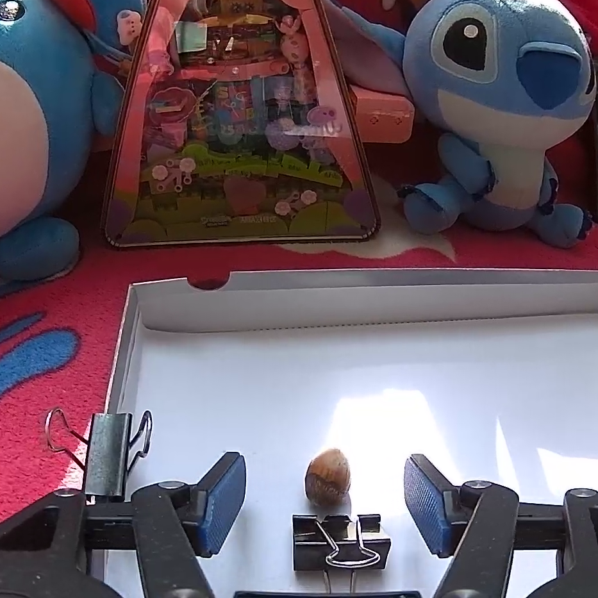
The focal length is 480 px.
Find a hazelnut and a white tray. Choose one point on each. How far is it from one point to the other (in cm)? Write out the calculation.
Hazelnut: at (329, 485), depth ~ 16.9 cm
White tray: at (395, 293), depth ~ 23.9 cm
Gap across the image ~ 8.4 cm
Depth gap = 23.9 - 16.9 = 7.0 cm
Total distance = sqrt(gap across the image**2 + depth gap**2) = sqrt(8.4**2 + 7.0**2) = 10.9 cm
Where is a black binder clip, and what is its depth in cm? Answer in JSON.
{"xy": [341, 543], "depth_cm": 15.3}
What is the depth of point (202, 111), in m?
0.248
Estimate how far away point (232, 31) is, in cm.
21.8
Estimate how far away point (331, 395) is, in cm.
21.4
